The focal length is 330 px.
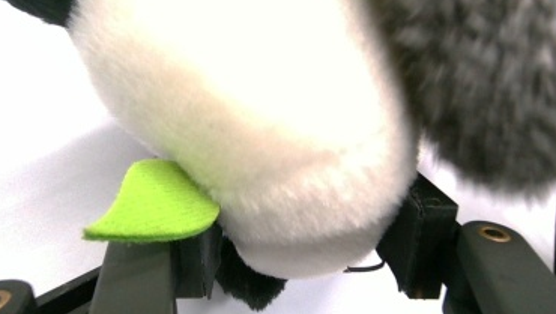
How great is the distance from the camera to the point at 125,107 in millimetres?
68

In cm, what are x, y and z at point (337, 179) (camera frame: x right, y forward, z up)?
(1.2, 6.7, -0.5)

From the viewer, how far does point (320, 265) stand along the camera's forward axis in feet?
0.269

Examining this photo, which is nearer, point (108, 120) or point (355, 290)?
point (108, 120)

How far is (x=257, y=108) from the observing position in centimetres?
6.0

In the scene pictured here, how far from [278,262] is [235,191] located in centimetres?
2.3

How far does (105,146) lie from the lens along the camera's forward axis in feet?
0.436

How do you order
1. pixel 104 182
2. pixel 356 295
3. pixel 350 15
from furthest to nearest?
pixel 356 295 → pixel 104 182 → pixel 350 15

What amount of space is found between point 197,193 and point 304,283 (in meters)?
0.101

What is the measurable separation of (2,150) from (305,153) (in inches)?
4.49

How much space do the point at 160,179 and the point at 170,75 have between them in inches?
0.86

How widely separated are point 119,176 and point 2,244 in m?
0.043

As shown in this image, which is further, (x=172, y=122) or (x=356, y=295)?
(x=356, y=295)

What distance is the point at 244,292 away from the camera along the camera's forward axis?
0.116m

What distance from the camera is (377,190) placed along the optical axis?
0.072 m

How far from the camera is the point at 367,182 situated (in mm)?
70

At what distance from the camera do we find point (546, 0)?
6.6 cm

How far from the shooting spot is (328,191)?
2.66 inches

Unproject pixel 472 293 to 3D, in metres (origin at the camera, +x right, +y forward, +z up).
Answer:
(0.039, 0.067, -0.028)

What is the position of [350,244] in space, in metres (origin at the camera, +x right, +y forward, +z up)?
(0.018, 0.079, -0.021)

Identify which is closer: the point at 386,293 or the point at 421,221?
the point at 421,221

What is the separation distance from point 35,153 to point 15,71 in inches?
1.52

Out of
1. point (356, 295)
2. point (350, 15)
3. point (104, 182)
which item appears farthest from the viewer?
point (356, 295)
